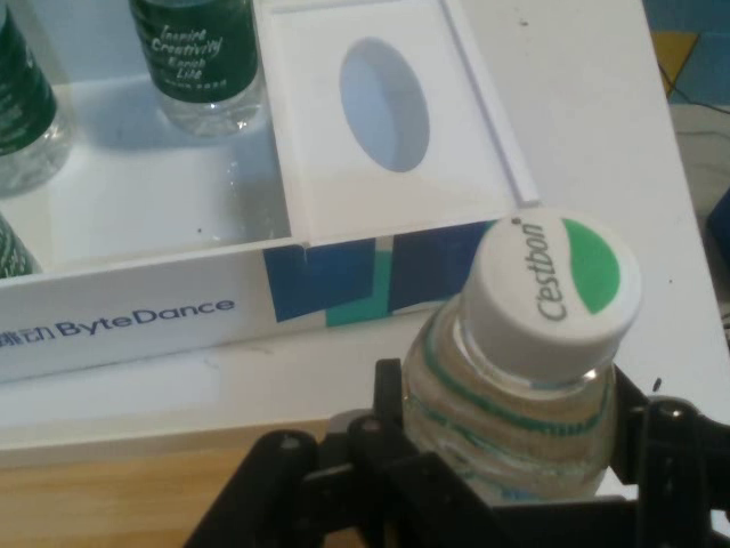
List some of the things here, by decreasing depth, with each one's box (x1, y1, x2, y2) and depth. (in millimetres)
- white storage box: [0, 0, 537, 380], 302 mm
- green label water bottle: [0, 216, 38, 279], 300 mm

